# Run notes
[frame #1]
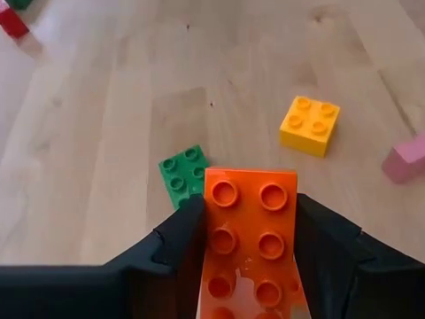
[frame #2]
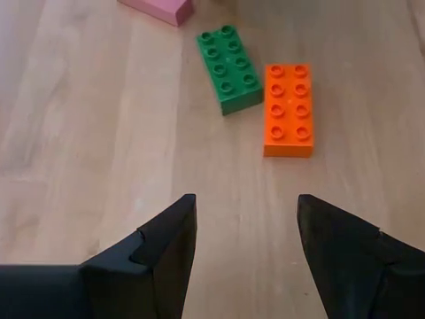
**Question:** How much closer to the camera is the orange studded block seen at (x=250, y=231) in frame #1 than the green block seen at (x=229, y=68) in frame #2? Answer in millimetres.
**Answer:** 109

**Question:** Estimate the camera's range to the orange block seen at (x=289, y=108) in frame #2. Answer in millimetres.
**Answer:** 190

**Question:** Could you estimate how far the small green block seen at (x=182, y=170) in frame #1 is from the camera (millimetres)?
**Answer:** 190

